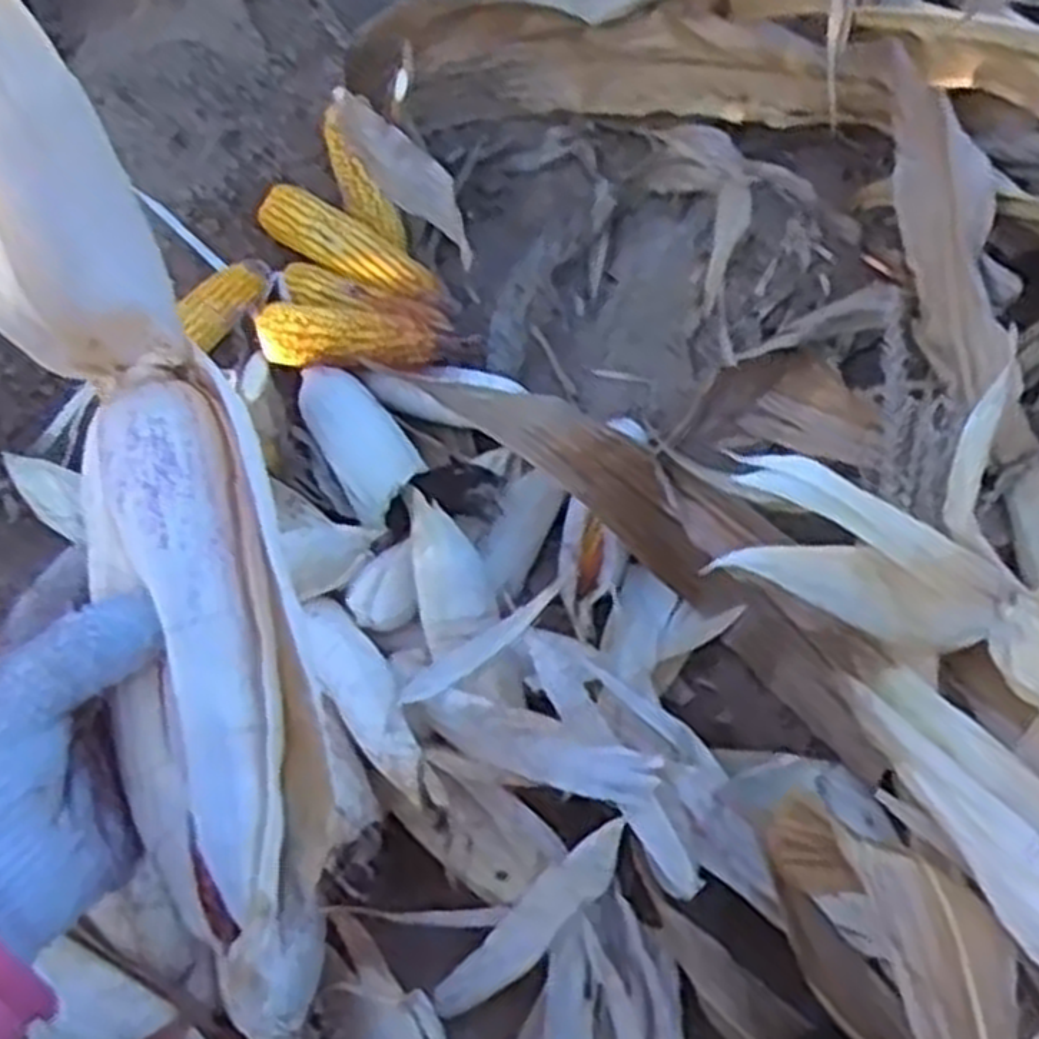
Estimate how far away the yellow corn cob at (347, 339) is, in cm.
97.2
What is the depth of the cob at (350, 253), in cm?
104.1
